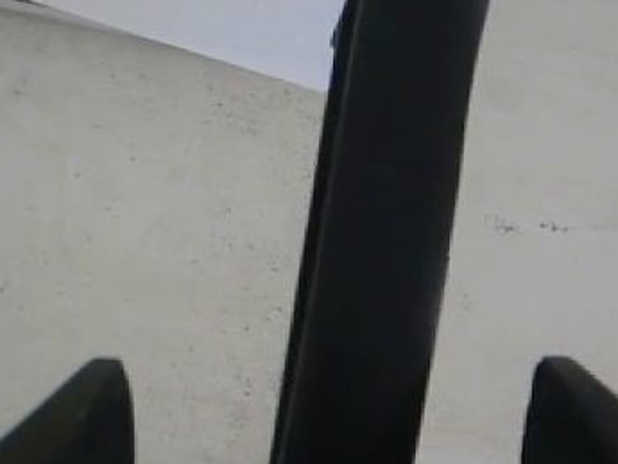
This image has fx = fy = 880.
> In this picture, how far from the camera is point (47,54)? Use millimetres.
approximately 271mm
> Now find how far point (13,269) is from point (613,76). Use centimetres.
approximately 20cm
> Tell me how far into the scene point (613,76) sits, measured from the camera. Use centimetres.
approximately 28cm
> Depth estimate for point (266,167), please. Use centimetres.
approximately 28cm
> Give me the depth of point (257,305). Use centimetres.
approximately 29cm
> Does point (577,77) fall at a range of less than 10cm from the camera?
no
